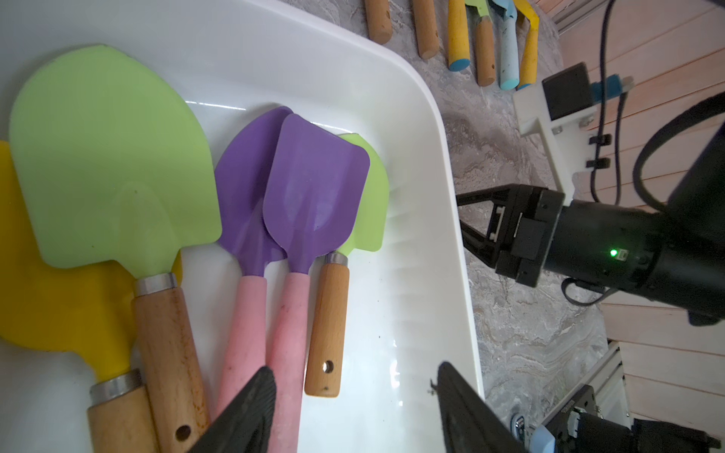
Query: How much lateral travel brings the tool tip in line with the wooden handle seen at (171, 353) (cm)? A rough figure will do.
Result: left 9
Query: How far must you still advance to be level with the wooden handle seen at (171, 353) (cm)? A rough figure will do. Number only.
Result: 2
